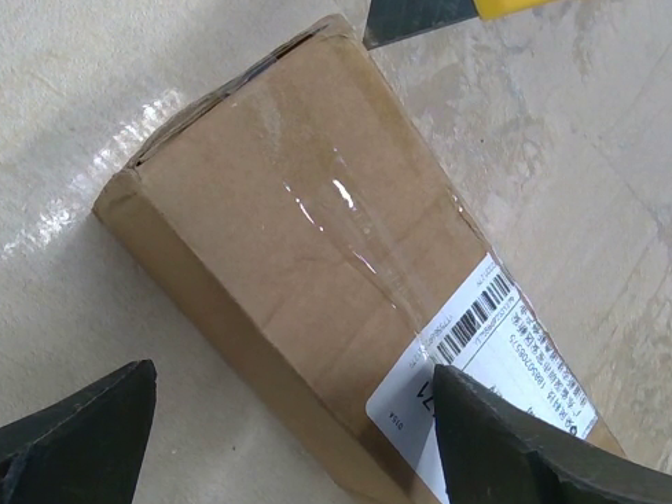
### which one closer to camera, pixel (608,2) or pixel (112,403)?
pixel (112,403)

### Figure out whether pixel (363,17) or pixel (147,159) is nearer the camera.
pixel (147,159)

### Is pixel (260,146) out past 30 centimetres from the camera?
no

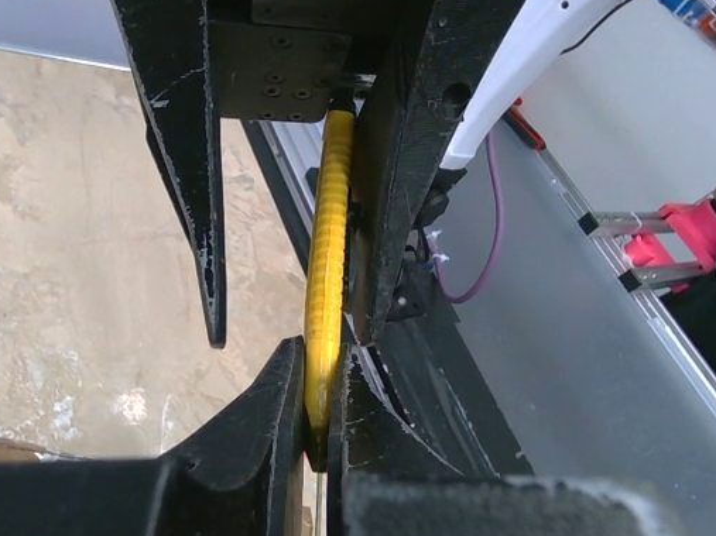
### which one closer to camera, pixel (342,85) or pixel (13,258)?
pixel (342,85)

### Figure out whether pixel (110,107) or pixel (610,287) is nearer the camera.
pixel (110,107)

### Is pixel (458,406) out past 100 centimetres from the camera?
no

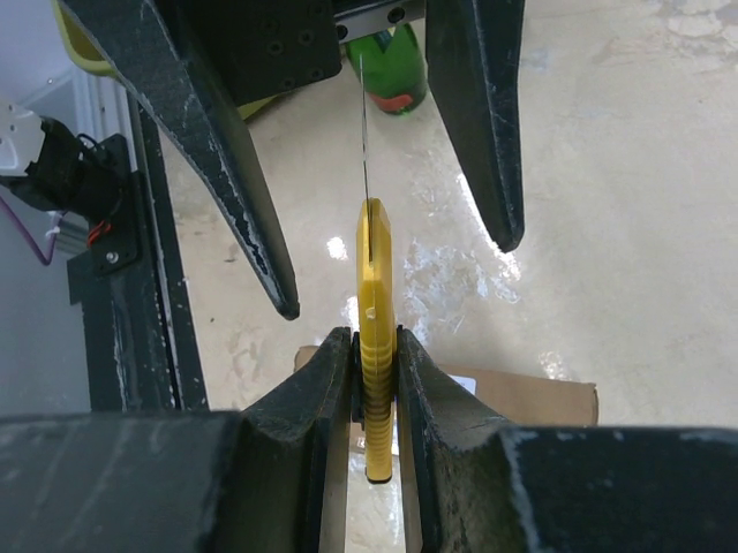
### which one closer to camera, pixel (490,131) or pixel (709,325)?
pixel (490,131)

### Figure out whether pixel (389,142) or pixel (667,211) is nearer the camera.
pixel (667,211)

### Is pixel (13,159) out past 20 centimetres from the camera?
yes

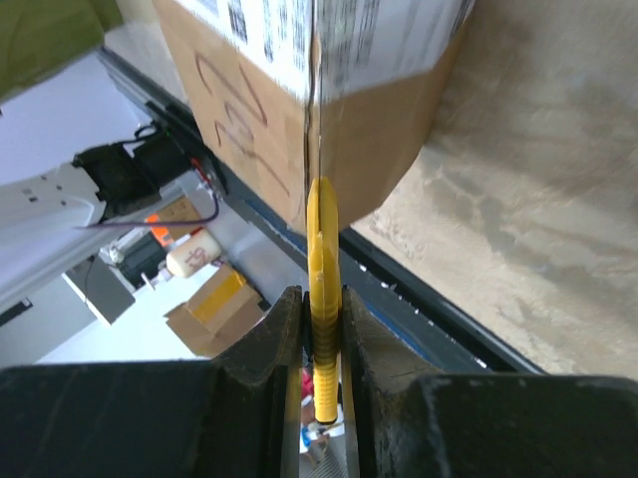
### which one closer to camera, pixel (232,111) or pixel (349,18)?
pixel (349,18)

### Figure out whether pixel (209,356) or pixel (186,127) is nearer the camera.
pixel (186,127)

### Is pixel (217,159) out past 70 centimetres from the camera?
no

